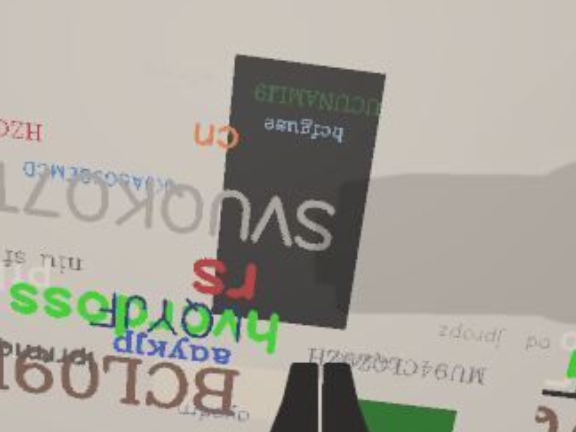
**For my depth test, please say which of the surface at x=527, y=79 and the surface at x=534, y=399 is the farther object.**
the surface at x=534, y=399

**How far is the surface at x=495, y=8 from me, looking through this camera?**
155 mm

**please estimate depth for the surface at x=571, y=132**
164 mm

**How long would a straight line from the surface at x=571, y=132 to the surface at x=534, y=399 be?**
80 mm

**Distance from camera to the surface at x=34, y=272: does it exceed 400 mm? (Y/N)**
N

**Say the depth of the surface at x=392, y=294.**
182 mm

